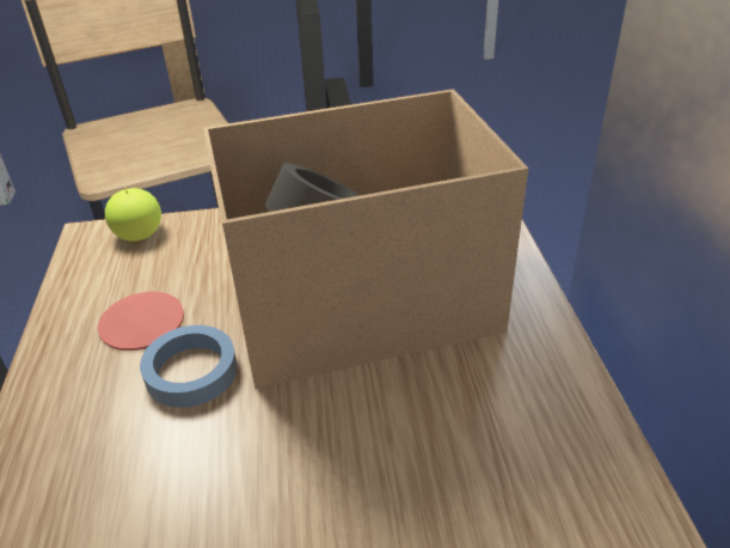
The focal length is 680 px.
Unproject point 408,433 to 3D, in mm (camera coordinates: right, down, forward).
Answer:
(44, 162, 694)

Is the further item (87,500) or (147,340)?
(147,340)

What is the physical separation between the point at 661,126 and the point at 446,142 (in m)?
0.28

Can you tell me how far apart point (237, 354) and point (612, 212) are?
61.8 centimetres

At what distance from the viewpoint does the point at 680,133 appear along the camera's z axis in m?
0.84

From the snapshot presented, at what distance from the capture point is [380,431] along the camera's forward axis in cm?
69.8

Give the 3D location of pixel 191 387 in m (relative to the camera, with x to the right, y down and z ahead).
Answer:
(-0.184, 0.120, 0.721)

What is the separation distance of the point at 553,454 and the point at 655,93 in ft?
1.65

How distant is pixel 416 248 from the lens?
2.264ft

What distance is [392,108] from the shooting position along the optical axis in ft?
2.65

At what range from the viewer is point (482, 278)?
2.429 feet

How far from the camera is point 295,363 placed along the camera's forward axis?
74.1cm

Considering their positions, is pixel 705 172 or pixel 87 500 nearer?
pixel 87 500

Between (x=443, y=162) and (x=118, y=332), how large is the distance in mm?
456

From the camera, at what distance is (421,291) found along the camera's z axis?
0.73 meters

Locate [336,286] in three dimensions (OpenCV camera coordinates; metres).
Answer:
(-0.029, 0.013, 0.692)

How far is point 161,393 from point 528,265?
1.603 ft

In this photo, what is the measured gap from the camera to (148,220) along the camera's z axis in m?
0.94

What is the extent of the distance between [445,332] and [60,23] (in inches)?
60.30

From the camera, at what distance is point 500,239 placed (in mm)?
714
